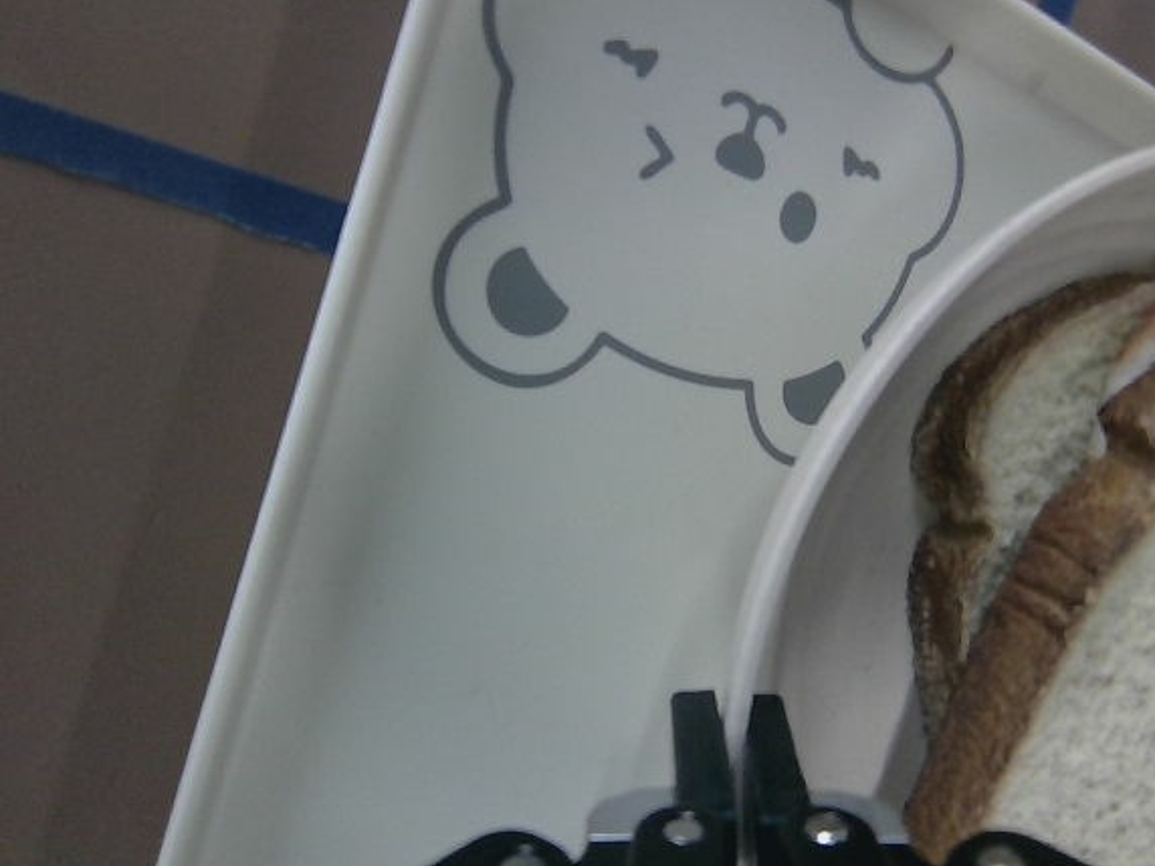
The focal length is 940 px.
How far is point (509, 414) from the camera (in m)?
0.182
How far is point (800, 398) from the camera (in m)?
0.211
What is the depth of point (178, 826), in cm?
16.2
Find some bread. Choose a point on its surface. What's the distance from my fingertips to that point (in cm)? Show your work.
Where the fingertips would meet: pixel (724, 755), depth ≈ 16.0 cm
Bread: pixel (1006, 424), depth ≈ 15.4 cm
Ahead = object depth − fingertip depth = 15.4 − 16.0 = -0.6 cm
Right of the fingertips ≈ 4.6 cm
Down from the fingertips ≈ -5.7 cm
Distance = √(ahead² + right² + down²) = √((-0.6)² + 4.6² + (-5.7)²) = 7.3 cm
